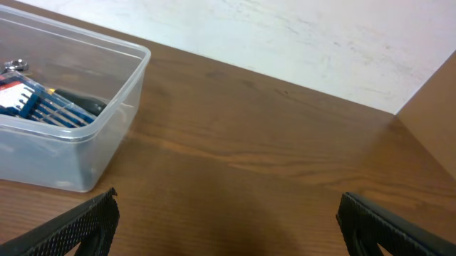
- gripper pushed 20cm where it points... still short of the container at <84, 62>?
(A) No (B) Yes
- B
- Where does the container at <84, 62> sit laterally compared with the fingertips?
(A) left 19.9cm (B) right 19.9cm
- A
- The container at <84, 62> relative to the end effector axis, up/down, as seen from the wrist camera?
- up 2.0cm
